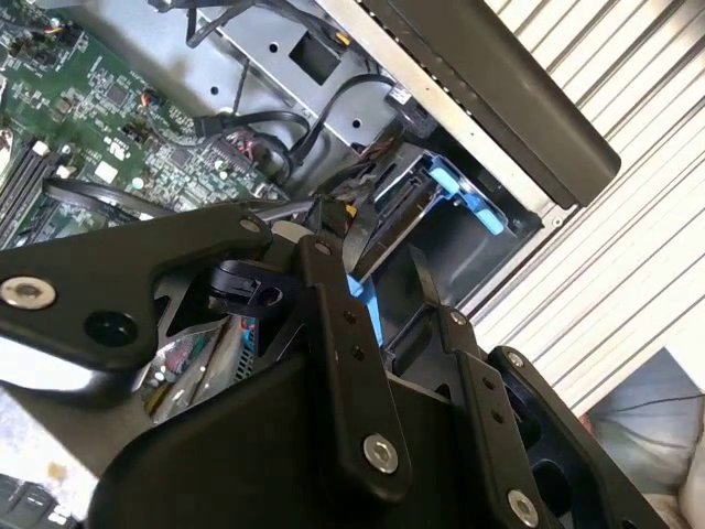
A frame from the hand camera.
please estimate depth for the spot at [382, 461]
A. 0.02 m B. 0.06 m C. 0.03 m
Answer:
B.
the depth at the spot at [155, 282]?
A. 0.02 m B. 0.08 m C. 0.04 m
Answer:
B.
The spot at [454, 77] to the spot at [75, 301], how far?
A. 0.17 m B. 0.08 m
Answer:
A.
